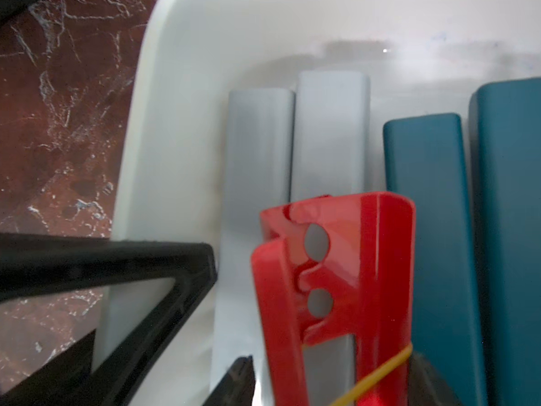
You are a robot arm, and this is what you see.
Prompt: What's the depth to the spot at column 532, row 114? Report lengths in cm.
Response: Roughly 8.4 cm.

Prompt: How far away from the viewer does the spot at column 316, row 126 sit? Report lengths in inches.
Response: Roughly 4.3 in.

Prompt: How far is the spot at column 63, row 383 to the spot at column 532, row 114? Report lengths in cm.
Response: Roughly 15.9 cm.

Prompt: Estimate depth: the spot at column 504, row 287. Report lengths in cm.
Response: Roughly 8.4 cm.

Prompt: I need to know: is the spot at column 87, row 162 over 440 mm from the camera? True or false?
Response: False.

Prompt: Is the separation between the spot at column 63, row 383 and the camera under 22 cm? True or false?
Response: True.

